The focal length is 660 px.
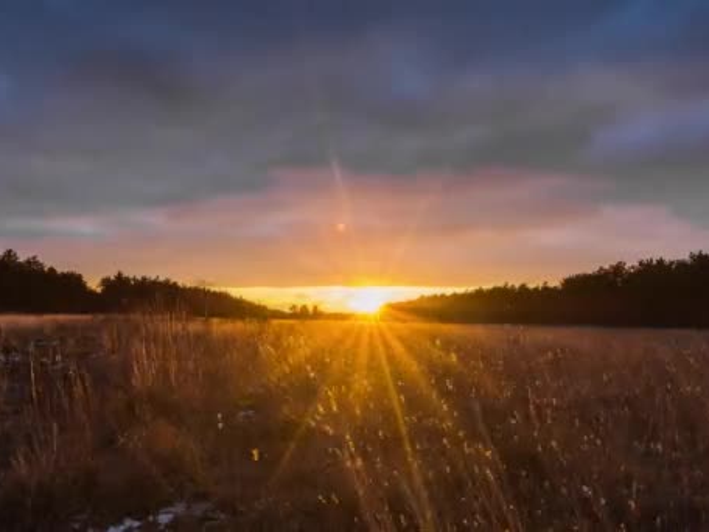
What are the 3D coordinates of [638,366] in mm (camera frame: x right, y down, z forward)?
(3915, 1387, 9193)

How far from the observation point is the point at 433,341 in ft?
43.6

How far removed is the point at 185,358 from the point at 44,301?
55.6 m

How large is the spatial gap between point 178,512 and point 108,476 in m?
0.83

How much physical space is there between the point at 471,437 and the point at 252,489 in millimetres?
1946

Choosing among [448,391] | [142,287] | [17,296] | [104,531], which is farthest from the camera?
[17,296]

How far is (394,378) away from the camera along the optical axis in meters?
8.37

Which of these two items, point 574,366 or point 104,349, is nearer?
point 574,366

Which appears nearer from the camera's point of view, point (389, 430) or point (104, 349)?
point (389, 430)

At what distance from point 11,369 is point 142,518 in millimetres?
6739

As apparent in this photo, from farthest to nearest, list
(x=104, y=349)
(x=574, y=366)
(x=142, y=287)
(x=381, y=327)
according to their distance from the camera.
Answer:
1. (x=142, y=287)
2. (x=381, y=327)
3. (x=104, y=349)
4. (x=574, y=366)

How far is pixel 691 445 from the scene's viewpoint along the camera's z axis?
5.29 meters

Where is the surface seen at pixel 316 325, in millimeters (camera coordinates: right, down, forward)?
(-1060, 1663, 18280)

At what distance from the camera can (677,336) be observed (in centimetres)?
1634

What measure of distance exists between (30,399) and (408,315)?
1189 inches

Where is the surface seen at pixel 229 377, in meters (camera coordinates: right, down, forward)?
(-1.62, 1.44, 8.49)

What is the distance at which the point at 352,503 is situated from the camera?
428cm

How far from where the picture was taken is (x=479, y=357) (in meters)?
9.65

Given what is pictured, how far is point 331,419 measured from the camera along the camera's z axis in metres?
6.32

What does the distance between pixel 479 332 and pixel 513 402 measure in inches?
425

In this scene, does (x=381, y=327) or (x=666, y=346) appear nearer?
(x=666, y=346)

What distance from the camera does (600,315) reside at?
97.9ft

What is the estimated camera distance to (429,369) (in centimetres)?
915
